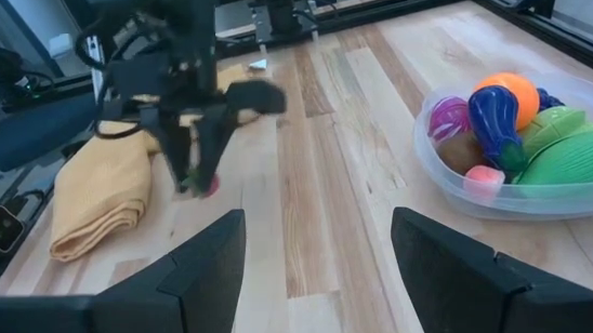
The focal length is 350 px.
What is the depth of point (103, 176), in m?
0.46
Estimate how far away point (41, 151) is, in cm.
152.2
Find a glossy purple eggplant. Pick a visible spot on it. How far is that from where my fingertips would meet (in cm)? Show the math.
Where the fingertips would meet: at (320, 221), depth ≈ 10.9 cm
Glossy purple eggplant: at (492, 104), depth ≈ 28.1 cm
Ahead = object depth − fingertip depth = 28.1 − 10.9 = 17.2 cm
Right of the fingertips ≈ 15.5 cm
Down from the fingertips ≈ -6.4 cm
Distance = √(ahead² + right² + down²) = √(17.2² + 15.5² + (-6.4)²) = 24.0 cm
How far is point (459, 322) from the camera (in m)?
0.07
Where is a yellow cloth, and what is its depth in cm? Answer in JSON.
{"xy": [103, 185], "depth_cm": 44.1}
